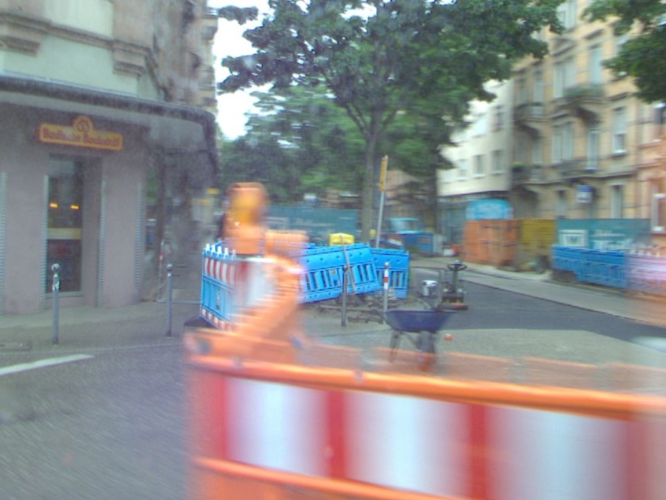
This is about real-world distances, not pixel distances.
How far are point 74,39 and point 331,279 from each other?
6.55 m

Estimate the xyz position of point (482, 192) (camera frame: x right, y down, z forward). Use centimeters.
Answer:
(991, -377, 5028)

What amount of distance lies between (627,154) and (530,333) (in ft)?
84.1

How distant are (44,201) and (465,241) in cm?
2814

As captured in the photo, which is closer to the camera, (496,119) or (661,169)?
(661,169)

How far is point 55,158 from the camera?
11.2 metres

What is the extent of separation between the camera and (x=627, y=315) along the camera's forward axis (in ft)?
50.1

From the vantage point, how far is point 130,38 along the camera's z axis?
38.4ft

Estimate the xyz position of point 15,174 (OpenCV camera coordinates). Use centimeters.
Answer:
(-467, -106, 1019)

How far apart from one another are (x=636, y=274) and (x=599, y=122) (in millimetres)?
17837

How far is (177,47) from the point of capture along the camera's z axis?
20.1 meters

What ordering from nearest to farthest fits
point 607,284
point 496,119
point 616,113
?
point 607,284 → point 616,113 → point 496,119

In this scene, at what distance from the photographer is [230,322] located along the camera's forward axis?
910 cm

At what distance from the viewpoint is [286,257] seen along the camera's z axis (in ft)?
18.3

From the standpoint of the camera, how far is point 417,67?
17809 mm

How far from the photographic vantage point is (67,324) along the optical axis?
32.4 ft

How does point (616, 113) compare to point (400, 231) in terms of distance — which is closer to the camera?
point (616, 113)

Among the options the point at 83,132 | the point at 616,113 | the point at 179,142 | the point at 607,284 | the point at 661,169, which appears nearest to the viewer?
the point at 83,132

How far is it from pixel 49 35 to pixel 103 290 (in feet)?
13.0

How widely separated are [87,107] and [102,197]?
5.58 ft

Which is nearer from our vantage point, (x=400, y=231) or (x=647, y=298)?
(x=647, y=298)

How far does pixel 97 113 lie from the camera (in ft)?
35.9

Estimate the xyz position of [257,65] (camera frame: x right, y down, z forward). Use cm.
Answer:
(-180, -419, 1684)
